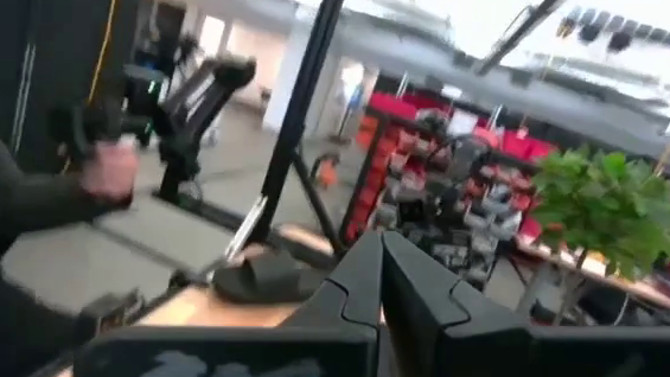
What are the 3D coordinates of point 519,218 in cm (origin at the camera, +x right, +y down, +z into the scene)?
(102.6, 16.7, 210.4)

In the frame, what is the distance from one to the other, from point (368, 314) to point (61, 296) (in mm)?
1916

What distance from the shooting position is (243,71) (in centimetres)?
89.9

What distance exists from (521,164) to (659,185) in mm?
1679

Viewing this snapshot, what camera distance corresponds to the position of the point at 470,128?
217.1 centimetres

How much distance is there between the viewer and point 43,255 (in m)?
1.776

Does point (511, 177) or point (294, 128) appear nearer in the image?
point (294, 128)

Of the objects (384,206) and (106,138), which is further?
(384,206)

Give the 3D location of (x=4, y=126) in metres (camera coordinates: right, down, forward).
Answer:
(-1.545, -0.291, 1.788)

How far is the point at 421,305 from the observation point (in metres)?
0.067

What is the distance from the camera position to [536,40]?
371.1cm

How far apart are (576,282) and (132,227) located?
282.8 cm

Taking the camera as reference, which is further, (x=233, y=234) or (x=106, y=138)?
(x=233, y=234)

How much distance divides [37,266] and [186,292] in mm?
1535

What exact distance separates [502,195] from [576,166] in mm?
1683

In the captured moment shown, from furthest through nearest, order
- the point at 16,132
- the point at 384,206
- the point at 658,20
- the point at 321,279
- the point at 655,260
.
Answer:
the point at 658,20 → the point at 384,206 → the point at 16,132 → the point at 321,279 → the point at 655,260

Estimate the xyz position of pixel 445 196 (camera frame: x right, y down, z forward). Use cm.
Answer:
(17.6, 1.2, 61.0)

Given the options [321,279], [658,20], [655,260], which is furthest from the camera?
[658,20]

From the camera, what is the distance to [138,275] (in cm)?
186.3

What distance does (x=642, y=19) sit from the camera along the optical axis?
311.7 centimetres

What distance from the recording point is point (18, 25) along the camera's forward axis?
1.676 m

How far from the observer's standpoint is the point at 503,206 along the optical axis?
2131mm

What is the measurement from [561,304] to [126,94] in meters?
2.791
